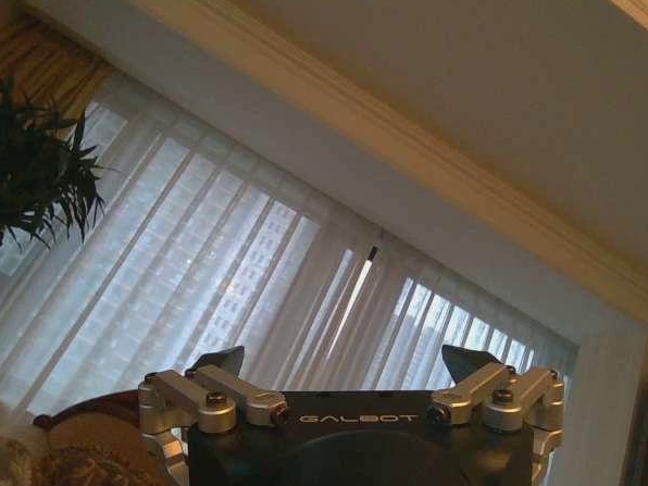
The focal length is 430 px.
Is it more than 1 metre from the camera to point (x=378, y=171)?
yes

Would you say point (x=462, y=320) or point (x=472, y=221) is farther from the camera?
point (x=462, y=320)

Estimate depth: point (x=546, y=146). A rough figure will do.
1.8 metres

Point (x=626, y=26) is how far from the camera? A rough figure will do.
1.2 metres

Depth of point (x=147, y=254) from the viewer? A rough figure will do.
2.4 metres

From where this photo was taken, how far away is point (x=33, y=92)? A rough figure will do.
2.3 metres

